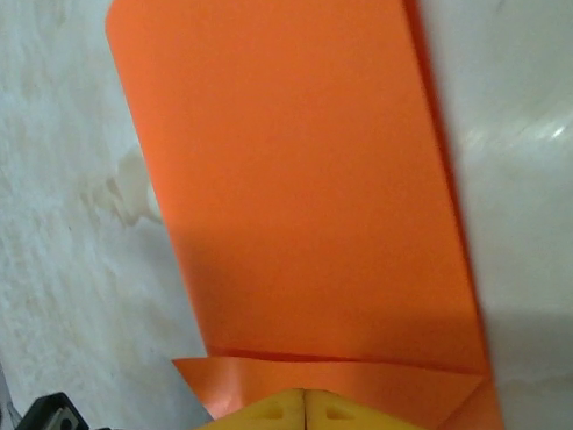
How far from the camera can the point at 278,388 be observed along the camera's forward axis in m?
0.127

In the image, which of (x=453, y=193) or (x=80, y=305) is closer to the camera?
(x=453, y=193)

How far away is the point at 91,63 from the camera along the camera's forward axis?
17.7 centimetres

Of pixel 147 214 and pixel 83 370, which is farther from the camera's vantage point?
pixel 83 370

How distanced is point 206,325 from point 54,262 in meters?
0.176

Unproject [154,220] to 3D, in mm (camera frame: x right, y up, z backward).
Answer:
(-48, -2, -167)

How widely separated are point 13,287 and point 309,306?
1.253ft

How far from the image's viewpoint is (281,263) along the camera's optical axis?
0.116 m

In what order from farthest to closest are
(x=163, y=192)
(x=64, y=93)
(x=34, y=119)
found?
1. (x=34, y=119)
2. (x=64, y=93)
3. (x=163, y=192)

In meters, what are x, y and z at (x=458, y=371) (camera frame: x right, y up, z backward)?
(0.033, -0.030, -0.084)

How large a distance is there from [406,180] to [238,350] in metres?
0.082

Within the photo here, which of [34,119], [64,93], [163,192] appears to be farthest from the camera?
[34,119]

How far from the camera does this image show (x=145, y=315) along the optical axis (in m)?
0.193

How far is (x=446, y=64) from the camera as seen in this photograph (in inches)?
2.96

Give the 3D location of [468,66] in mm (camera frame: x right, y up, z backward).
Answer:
(29, 23, -73)

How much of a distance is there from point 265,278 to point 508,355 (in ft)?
0.208

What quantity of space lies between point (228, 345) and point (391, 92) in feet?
0.314

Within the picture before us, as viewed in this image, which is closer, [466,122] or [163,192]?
[466,122]

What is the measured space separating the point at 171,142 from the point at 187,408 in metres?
0.111

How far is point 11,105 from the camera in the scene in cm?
27.2

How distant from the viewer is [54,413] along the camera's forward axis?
0.539 ft

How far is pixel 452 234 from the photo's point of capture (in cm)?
8.0

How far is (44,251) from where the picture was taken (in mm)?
293
